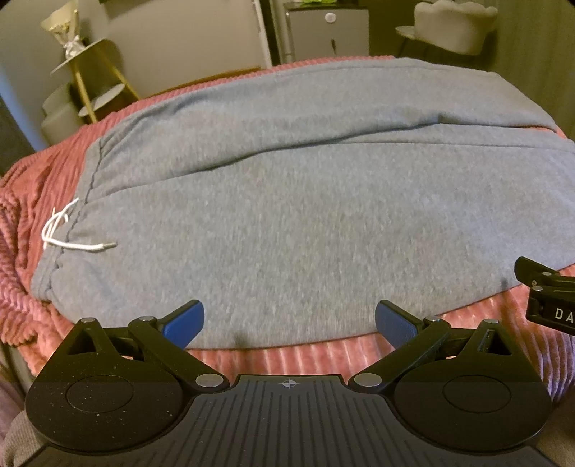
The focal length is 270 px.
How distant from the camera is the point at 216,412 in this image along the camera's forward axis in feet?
0.17

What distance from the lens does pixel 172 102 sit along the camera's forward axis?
0.39m

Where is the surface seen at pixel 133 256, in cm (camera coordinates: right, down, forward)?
(-16.7, 1.6, 25.4)

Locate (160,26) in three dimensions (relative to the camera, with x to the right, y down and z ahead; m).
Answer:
(-0.870, -1.443, 1.213)

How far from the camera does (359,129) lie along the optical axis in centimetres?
30.0

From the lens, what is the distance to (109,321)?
0.21 m

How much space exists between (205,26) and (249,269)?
1865 mm

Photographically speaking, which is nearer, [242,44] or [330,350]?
[330,350]

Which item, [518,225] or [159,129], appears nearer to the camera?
[518,225]

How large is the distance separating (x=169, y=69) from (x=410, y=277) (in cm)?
203.7

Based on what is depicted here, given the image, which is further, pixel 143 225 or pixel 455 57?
pixel 455 57

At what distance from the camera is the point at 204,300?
8.69 inches

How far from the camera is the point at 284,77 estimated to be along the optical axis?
418 mm

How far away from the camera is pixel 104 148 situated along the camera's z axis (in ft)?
1.22

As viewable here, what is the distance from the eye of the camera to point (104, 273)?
0.814ft

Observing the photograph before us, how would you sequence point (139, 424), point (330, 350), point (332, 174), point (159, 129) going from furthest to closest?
point (159, 129)
point (332, 174)
point (330, 350)
point (139, 424)

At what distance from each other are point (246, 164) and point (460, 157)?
0.26m

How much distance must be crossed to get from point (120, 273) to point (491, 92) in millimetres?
690

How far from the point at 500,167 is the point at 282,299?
315 mm

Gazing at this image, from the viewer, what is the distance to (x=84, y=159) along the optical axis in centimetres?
38.1

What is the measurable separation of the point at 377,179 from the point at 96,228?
0.35 m

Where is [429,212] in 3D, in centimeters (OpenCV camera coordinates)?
(13.3, -2.8, 23.4)

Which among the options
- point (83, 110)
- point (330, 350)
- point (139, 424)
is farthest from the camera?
point (83, 110)
